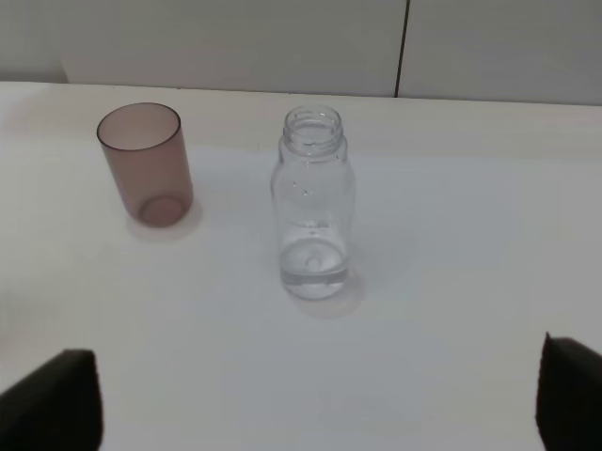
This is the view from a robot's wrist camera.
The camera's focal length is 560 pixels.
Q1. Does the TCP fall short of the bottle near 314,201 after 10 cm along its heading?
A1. Yes

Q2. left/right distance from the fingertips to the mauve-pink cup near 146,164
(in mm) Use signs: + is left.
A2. 131

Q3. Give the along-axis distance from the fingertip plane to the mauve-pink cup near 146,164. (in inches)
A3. 14.2

